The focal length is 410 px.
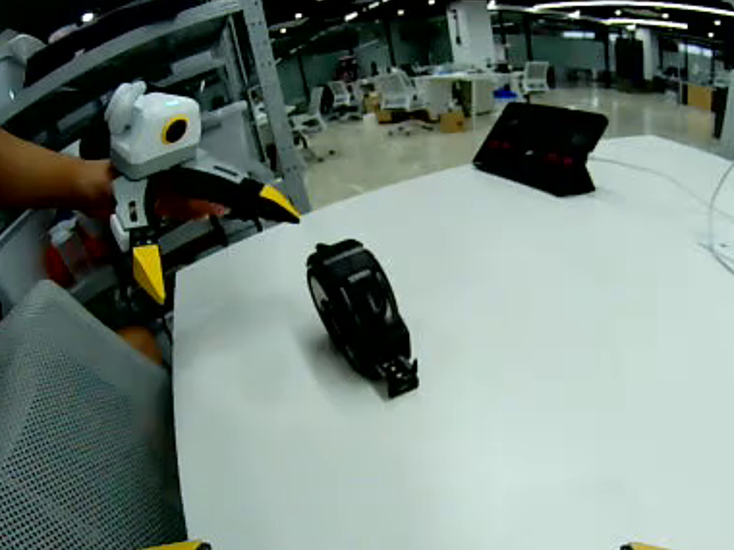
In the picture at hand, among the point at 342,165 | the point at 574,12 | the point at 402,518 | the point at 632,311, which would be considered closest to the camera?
the point at 402,518

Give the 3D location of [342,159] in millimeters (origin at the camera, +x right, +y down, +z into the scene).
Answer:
(-225, -1021, 3494)

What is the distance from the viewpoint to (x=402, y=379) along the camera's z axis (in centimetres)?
26.7

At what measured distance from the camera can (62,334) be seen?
0.886 ft

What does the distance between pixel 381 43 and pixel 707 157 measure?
19.062ft

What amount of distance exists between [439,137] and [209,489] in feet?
12.239

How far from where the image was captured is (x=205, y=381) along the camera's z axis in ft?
1.090

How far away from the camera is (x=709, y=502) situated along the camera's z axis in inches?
5.57

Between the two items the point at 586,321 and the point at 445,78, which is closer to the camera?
the point at 586,321

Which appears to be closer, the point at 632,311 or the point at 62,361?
the point at 62,361

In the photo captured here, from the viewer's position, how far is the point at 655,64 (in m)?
4.268

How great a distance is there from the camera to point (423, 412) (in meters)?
0.251

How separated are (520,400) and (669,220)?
368 millimetres

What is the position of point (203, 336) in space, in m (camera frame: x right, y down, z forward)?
(-0.173, 0.059, 0.403)

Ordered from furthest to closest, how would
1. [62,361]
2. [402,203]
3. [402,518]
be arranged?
1. [402,203]
2. [62,361]
3. [402,518]

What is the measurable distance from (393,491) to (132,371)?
10.69 inches

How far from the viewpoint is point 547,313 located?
12.22 inches

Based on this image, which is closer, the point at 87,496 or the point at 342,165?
the point at 87,496

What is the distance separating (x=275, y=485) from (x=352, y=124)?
493.4cm

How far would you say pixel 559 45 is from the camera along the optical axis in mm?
4834

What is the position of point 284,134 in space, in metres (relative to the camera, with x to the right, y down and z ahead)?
(-0.210, -0.359, 0.979)

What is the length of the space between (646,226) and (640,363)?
0.252 m

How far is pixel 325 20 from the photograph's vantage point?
520.2 cm
